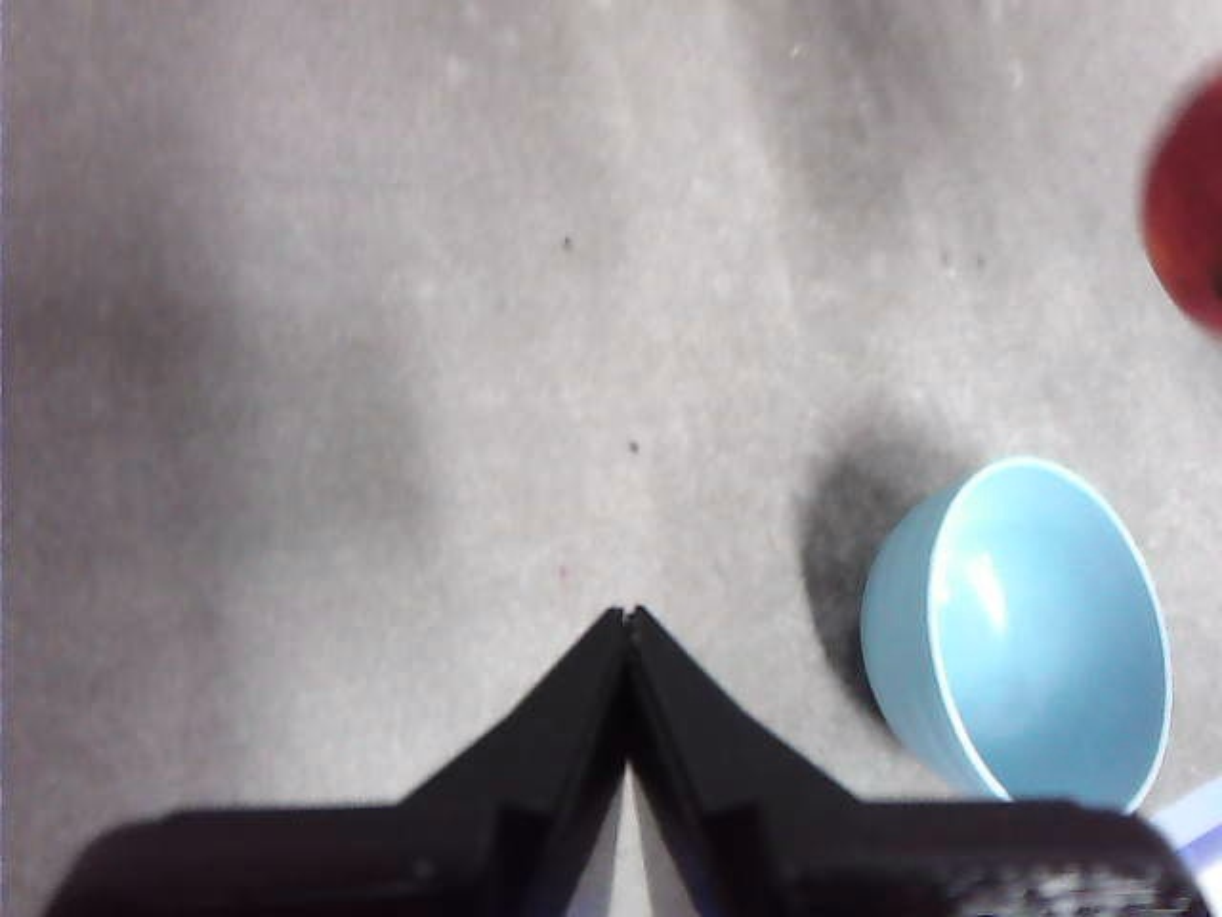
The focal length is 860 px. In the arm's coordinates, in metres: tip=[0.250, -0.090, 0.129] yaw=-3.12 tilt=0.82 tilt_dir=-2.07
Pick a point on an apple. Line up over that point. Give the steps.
Apple: at (1192, 201)
Going straight down, the gripper lands at: (418, 686)
Gap right in the image ≈ 0.154 m
Gap up in the image ≈ 0.116 m
Image right, in the arm's axes = (cos(yaw), sin(yaw)) = (cos(-3.12), sin(-3.12)) = (-1.000, -0.022)
Image up, in the arm's axes = (-sin(yaw), cos(yaw)) = (0.022, -1.000)
Move = gap right · image right + gap up · image up = 0.154 · (-1.000, -0.022) + 0.116 · (0.022, -1.000) = (-0.151, -0.119) m
Target = tip + move = (0.250, -0.090) + (-0.151, -0.119) = (0.099, -0.209) m
Length of the move = √((-0.151)² + (-0.119)²) = 0.192 m
Lined up before the move (within 0.02 m)? 0.192 ≥ 0.02, so no
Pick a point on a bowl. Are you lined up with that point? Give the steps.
Bowl: at (1020, 642)
Going straight down, the gripper lands at: (418, 686)
Gap right in the image ≈ 0.235 m
Gap up in the image ≈ 0.024 m
Image right, in the arm's axes = (cos(yaw), sin(yaw)) = (cos(-3.12), sin(-3.12)) = (-1.000, -0.022)
Image up, in the arm's axes = (-sin(yaw), cos(yaw)) = (0.022, -1.000)
Move = gap right · image right + gap up · image up = 0.235 · (-1.000, -0.022) + 0.024 · (0.022, -1.000) = (-0.234, -0.029) m
Target = tip + move = (0.250, -0.090) + (-0.234, -0.029) = (0.016, -0.119) m
Length of the move = √((-0.234)² + (-0.029)²) = 0.236 m
Lined up (within 0.02 m)? 0.236 ≥ 0.02, so no
